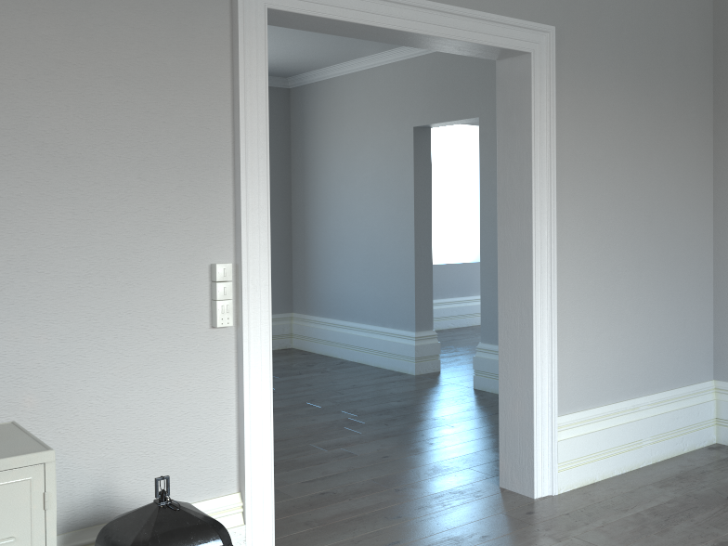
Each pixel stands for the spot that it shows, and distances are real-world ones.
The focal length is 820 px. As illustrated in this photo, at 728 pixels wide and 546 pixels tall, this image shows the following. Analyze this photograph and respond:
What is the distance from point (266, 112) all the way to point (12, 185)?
890 millimetres

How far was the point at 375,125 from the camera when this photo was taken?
23.8 feet

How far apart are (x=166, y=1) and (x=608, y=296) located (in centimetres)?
259

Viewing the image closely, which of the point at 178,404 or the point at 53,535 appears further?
the point at 178,404

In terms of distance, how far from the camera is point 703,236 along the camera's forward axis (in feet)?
15.2

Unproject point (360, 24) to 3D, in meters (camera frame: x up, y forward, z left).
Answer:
(0.96, 3.16, 0.01)

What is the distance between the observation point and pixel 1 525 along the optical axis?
1.99m

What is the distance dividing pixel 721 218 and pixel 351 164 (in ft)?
12.1

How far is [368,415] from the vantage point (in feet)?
18.2

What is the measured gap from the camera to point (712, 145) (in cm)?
467

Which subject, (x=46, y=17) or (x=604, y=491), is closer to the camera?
(x=46, y=17)

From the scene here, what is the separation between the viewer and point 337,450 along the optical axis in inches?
186

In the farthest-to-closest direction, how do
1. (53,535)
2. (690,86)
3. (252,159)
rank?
(690,86), (252,159), (53,535)

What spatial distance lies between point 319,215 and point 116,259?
213 inches

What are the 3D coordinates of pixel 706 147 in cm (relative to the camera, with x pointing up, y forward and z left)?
(72, 463, -196)

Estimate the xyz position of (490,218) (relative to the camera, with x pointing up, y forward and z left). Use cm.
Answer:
(41, 615, -95)

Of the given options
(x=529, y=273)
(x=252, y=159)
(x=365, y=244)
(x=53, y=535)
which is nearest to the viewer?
(x=53, y=535)

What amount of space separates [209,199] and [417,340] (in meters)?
4.30

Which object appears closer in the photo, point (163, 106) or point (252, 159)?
point (163, 106)

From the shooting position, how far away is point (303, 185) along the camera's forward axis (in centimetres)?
825

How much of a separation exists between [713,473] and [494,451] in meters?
1.14

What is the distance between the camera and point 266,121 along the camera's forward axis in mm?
2928

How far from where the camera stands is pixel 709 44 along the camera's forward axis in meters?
4.61
